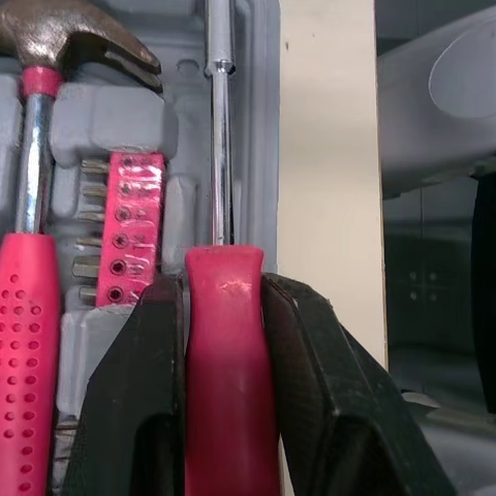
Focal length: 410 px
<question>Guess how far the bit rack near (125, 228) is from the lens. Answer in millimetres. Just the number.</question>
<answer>122</answer>
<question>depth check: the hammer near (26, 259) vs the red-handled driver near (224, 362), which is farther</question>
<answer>hammer</answer>
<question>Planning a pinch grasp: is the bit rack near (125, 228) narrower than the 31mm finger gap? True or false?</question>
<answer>True.</answer>
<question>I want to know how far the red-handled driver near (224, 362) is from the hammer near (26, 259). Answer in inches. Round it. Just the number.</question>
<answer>3</answer>
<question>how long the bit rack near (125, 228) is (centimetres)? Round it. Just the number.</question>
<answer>5</answer>
